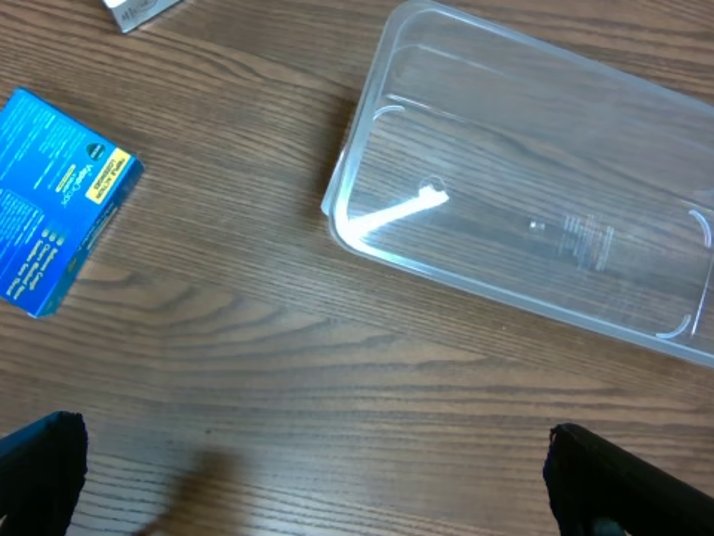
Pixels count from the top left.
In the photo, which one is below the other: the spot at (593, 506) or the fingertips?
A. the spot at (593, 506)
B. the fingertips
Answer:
A. the spot at (593, 506)
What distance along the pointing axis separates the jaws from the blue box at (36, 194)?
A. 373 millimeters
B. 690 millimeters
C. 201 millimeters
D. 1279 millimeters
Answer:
C. 201 millimeters
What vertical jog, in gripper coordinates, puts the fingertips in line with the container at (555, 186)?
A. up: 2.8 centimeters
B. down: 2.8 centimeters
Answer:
B. down: 2.8 centimeters
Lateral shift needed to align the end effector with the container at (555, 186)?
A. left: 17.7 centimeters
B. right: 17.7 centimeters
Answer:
B. right: 17.7 centimeters
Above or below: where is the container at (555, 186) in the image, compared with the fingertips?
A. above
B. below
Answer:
A. above
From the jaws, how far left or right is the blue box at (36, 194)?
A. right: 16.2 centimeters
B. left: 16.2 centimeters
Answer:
B. left: 16.2 centimeters
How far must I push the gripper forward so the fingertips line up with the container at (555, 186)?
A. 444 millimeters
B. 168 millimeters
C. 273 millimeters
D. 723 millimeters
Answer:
C. 273 millimeters
